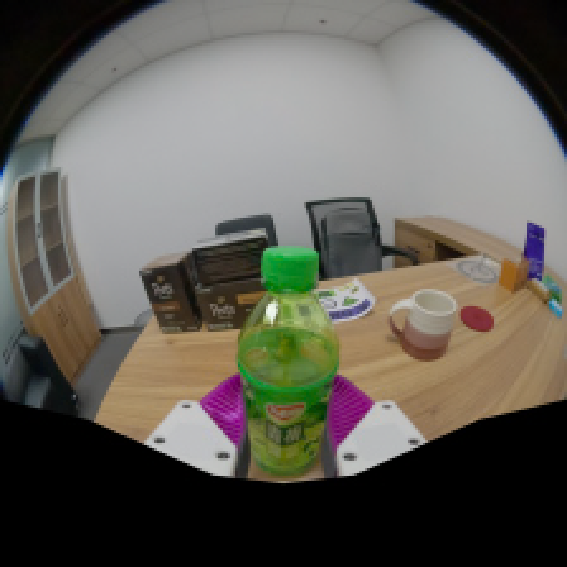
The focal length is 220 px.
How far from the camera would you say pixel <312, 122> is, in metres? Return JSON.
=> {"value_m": 1.28}
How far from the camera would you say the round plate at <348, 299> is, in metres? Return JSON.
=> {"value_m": 0.46}
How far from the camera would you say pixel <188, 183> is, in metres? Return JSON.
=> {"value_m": 1.34}
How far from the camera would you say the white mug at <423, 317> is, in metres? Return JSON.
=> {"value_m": 0.25}
